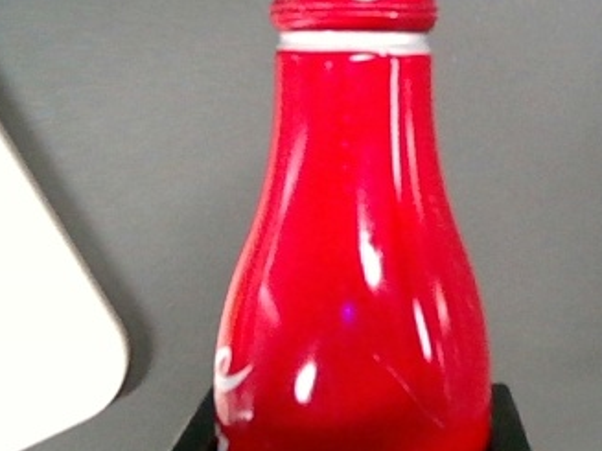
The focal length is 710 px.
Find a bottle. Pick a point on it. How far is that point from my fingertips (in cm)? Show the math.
Where the fingertips would meet: at (350, 419), depth: about 15.5 cm
Bottle: at (352, 359), depth: about 10.2 cm
Ahead = object depth - fingertip depth = 10.2 - 15.5 = -5.3 cm
Right of the fingertips: about 0.4 cm
Down from the fingertips: about -2.7 cm
Straight-line distance = sqrt(ahead^2 + right^2 + down^2) = sqrt((-5.3)^2 + 0.4^2 + (-2.7)^2) = 6.0 cm
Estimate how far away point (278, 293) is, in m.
0.105
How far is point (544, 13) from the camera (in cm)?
31.4
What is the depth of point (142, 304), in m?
0.337
